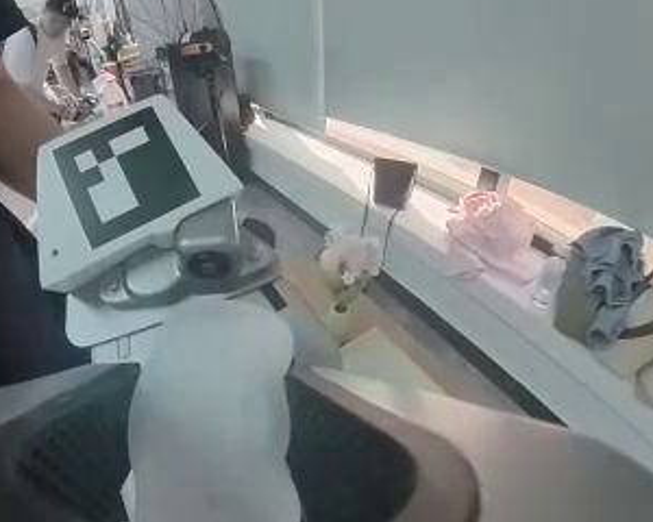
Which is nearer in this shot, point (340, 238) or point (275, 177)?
point (340, 238)

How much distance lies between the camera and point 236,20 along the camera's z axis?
5.642 feet

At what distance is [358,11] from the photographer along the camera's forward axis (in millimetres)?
1119

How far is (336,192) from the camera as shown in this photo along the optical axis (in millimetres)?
1514

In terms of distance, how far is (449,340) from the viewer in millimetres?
1326

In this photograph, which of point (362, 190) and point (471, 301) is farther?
point (362, 190)

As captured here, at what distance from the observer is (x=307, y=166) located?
1.62m

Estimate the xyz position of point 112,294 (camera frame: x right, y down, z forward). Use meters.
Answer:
(-0.091, 0.018, 0.122)

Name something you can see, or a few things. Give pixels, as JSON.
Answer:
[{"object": "lid", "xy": [207, 425]}]

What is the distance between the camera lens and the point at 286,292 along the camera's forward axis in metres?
0.15

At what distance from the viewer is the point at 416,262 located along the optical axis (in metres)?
1.30

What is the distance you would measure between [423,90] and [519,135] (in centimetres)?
37.2

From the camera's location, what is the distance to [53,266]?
10.1 cm

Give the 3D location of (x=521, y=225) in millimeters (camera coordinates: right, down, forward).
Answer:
(681, -105, 1136)

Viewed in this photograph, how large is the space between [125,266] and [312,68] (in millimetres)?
1657

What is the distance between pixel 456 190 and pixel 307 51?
3.123 ft

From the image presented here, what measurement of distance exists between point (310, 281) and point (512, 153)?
2.520 ft
